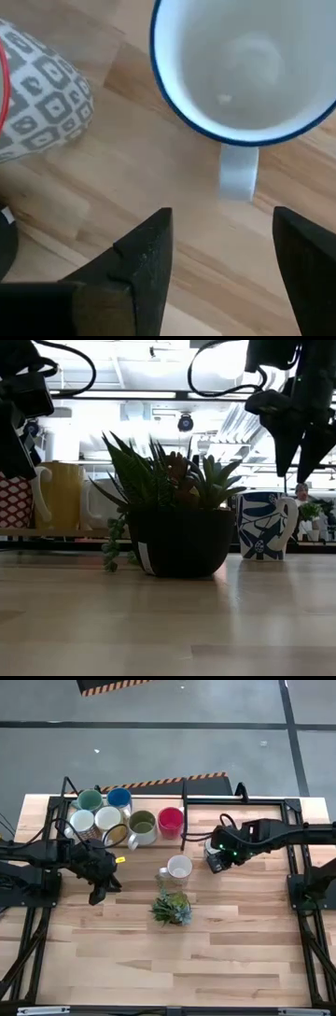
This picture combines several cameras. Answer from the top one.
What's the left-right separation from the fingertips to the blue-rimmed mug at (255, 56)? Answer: Right 2.9 cm.
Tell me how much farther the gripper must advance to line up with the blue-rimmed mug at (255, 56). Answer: 12.1 cm.
